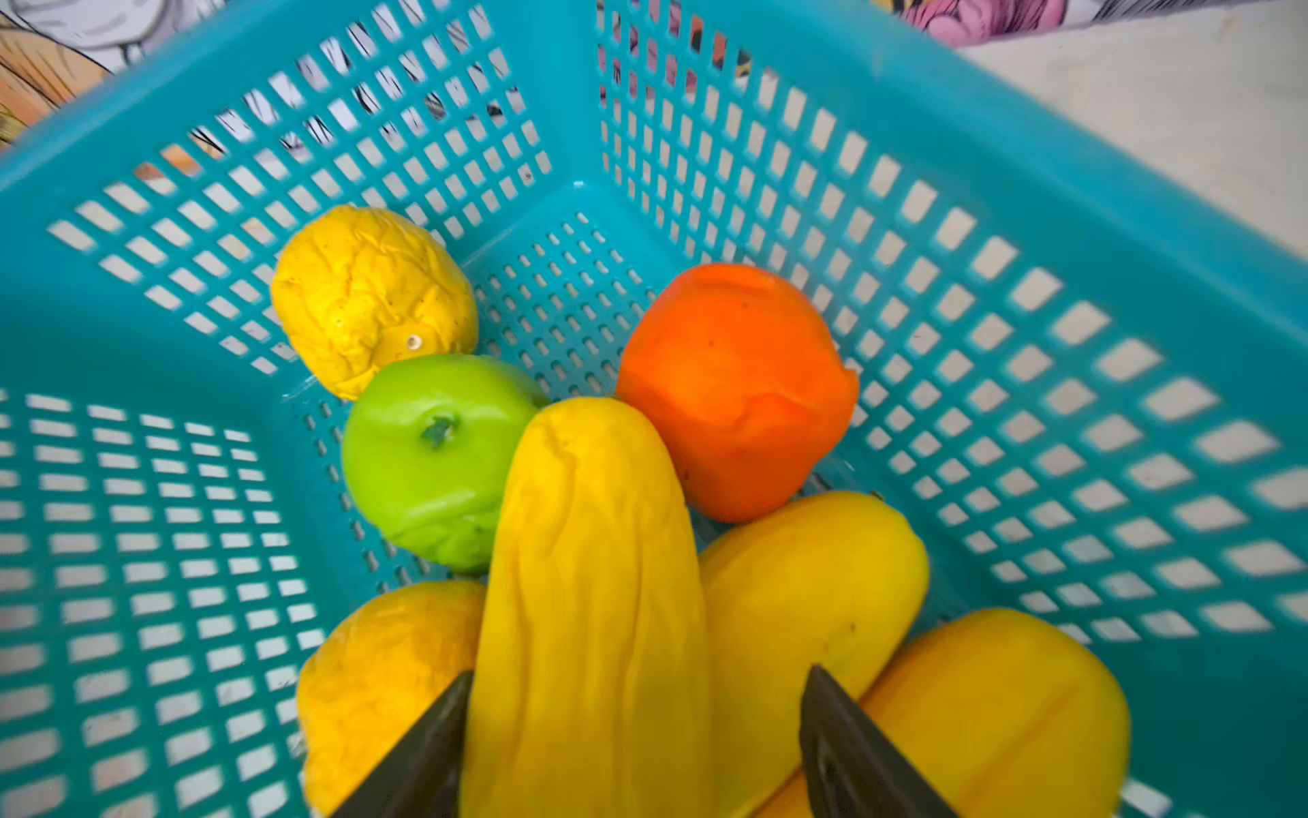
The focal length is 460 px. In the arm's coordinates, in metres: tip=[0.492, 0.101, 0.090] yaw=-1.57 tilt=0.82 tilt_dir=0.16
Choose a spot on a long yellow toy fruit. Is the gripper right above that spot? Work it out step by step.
Long yellow toy fruit: pixel (587, 567)
Spot straight below the gripper: (635, 695)
Offset right in the image ≈ -0.007 m
Offset up in the image ≈ 0.023 m
Image right, in the arm's axes = (cos(yaw), sin(yaw)) = (cos(-1.57), sin(-1.57)) = (0.001, -1.000)
Image up, in the arm's axes = (-sin(yaw), cos(yaw)) = (1.000, 0.001)
Move = offset right · image right + offset up · image up = -0.007 · (0.001, -1.000) + 0.023 · (1.000, 0.001) = (0.023, 0.007) m
Goal = tip + move = (0.492, 0.101) + (0.023, 0.007) = (0.515, 0.108) m
Length of the move = √(0.023² + 0.007²) = 0.024 m
Lined up (within 0.02 m)? 0.024 ≥ 0.02, so no
